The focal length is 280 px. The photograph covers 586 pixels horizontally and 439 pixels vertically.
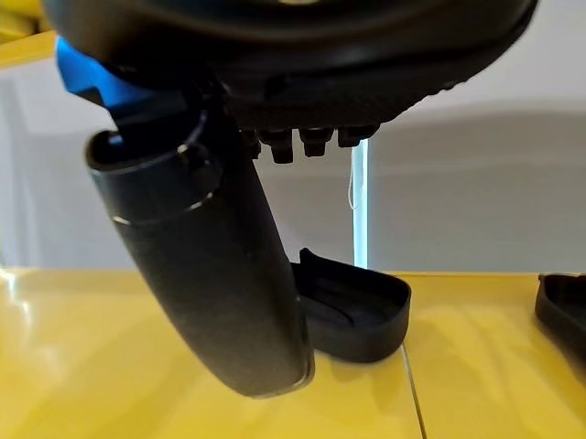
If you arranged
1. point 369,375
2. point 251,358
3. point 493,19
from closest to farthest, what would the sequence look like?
1. point 493,19
2. point 251,358
3. point 369,375

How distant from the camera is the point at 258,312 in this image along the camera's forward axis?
78 millimetres

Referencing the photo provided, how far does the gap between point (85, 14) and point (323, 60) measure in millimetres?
39

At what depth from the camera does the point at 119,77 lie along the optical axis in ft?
0.167

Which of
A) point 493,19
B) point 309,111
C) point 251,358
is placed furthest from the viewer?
point 251,358

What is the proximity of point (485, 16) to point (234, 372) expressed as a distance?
0.105m

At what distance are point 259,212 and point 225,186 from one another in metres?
0.013

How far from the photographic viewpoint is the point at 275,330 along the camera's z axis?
0.275ft

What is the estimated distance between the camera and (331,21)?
44 mm

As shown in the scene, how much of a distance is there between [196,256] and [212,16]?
0.046m

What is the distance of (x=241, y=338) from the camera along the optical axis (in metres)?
0.081

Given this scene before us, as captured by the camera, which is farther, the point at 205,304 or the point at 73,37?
the point at 205,304

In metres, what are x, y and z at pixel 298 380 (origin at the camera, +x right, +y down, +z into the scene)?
(0.002, 0.055, 0.099)

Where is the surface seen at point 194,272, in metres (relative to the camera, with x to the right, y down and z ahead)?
(-0.024, 0.011, 0.067)

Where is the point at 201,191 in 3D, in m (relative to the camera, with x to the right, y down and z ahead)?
(-0.019, -0.007, 0.057)

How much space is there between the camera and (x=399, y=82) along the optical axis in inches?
2.05

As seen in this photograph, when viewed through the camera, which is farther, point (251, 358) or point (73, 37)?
point (251, 358)

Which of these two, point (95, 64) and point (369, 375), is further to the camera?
point (369, 375)

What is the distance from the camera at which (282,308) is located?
83 mm

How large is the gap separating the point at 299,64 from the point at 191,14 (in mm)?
19

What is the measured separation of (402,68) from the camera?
4.8cm

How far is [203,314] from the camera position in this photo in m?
0.075
